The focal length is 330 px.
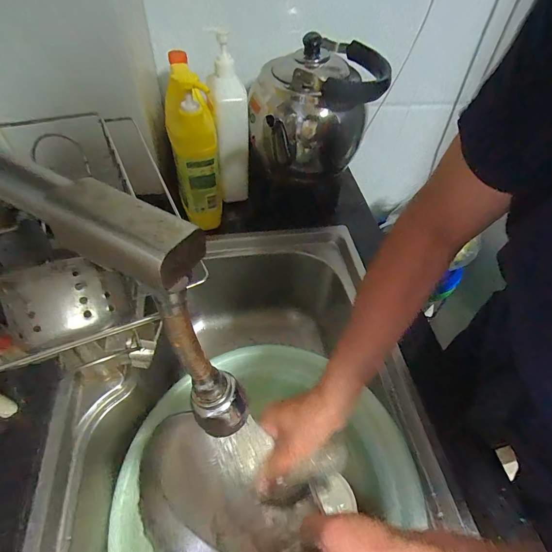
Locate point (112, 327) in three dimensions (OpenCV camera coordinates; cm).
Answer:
(-9.7, 3.1, 19.5)

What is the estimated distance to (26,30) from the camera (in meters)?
0.38

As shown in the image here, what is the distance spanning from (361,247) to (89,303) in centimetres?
59.4

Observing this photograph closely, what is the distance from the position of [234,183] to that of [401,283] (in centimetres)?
38.2

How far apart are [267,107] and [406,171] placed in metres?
0.52

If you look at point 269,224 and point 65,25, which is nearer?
point 65,25

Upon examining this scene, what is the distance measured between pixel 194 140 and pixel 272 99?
0.525 feet

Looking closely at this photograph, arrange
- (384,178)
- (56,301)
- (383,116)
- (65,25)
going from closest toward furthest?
(56,301) < (65,25) < (383,116) < (384,178)

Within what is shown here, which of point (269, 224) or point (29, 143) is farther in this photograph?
point (269, 224)

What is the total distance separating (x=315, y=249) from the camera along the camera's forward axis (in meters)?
0.60

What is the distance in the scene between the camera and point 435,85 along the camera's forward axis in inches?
28.38

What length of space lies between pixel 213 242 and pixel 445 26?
1.982 ft

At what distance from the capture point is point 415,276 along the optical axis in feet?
1.08

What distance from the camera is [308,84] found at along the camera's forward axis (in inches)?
18.62

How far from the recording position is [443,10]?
606 mm

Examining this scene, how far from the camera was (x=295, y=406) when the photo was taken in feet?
1.16

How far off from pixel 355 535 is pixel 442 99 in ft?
2.75

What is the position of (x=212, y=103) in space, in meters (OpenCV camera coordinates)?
(-0.094, -0.256, 0.489)

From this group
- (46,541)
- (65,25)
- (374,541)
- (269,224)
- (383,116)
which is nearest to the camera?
(374,541)

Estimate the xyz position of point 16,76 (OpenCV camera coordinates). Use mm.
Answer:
(-354, -272, 449)

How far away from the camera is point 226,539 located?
300 mm

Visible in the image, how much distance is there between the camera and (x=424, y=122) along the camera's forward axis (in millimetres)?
786

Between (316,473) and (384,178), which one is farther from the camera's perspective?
(384,178)
